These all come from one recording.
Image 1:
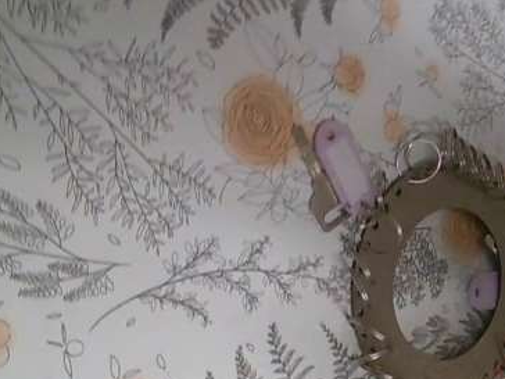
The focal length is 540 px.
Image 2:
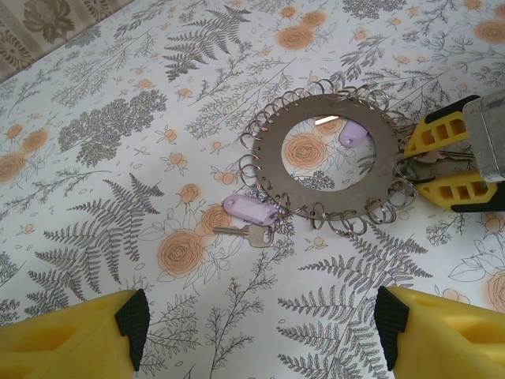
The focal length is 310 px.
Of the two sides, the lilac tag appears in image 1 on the right.
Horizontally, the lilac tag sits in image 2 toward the right.
